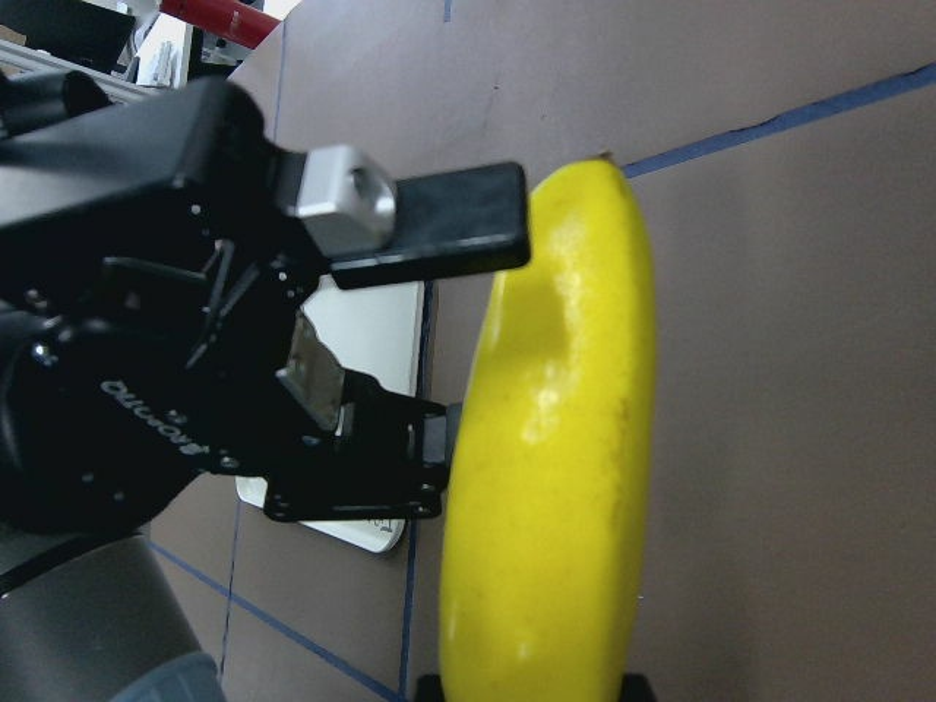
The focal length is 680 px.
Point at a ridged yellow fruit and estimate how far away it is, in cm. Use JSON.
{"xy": [547, 493], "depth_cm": 12.4}
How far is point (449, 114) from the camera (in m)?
0.607
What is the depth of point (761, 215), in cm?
36.2
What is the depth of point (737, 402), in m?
0.359
